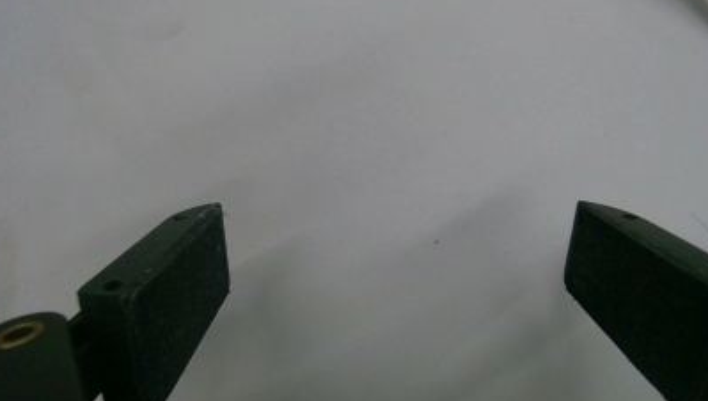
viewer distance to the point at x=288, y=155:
152 mm
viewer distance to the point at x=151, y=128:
165 mm
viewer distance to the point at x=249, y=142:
157 mm
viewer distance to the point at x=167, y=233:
78 mm
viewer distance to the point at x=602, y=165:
134 mm
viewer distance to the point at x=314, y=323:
126 mm
